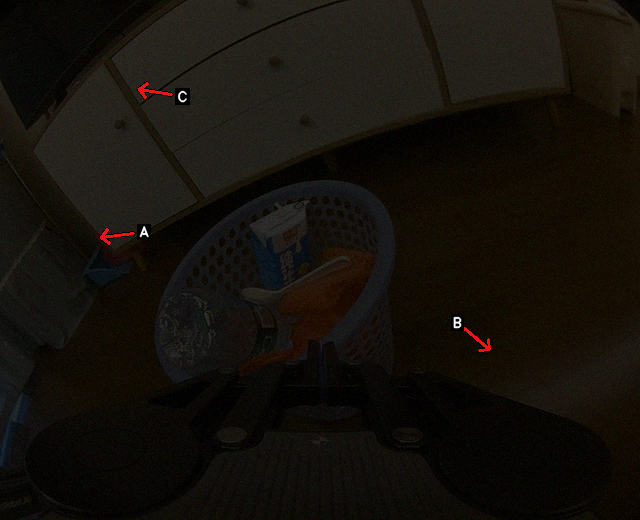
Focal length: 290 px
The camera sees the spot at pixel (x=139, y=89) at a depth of 0.466 metres.
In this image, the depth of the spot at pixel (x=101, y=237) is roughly 0.752 metres.
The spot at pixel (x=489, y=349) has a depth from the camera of 0.339 metres.
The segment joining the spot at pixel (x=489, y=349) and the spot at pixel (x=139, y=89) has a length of 0.794 metres.
